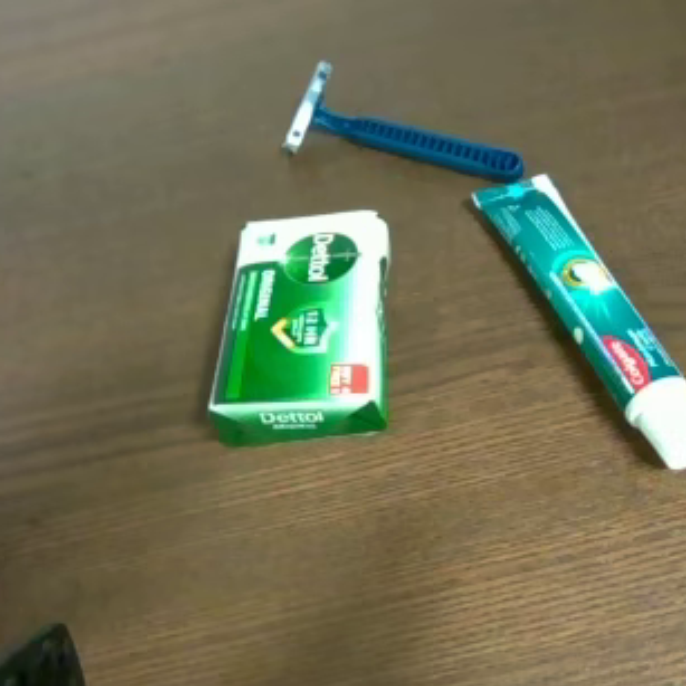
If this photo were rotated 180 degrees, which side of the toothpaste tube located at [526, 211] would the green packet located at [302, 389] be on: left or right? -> right
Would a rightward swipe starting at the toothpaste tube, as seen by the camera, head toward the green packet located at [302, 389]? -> no
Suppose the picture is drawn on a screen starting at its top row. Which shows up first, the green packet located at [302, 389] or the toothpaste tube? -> the toothpaste tube
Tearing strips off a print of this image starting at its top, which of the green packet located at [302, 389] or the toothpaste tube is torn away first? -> the toothpaste tube
